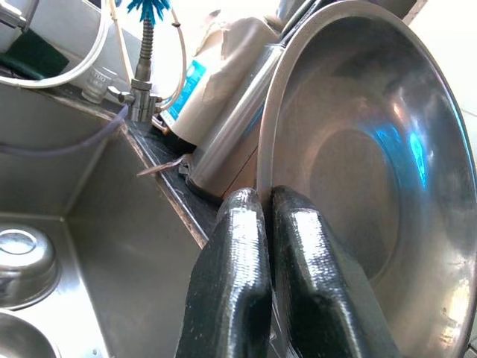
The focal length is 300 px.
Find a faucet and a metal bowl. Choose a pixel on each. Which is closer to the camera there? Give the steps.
Faucet: pixel (141, 101), depth ≈ 38.6 cm
Metal bowl: pixel (28, 266), depth ≈ 42.6 cm
Depths: 38.6 < 42.6
Closer to the camera: faucet
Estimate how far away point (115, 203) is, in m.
0.473
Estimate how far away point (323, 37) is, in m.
0.136
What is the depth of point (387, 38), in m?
0.163
